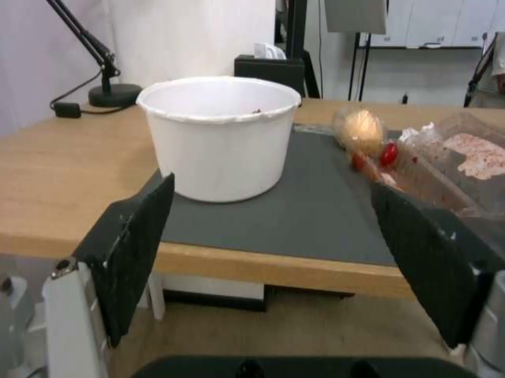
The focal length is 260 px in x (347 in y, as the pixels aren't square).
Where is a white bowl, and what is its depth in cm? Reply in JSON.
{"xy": [220, 127], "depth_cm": 29.6}
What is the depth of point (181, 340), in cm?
113.1
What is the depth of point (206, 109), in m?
0.475
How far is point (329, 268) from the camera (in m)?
0.283
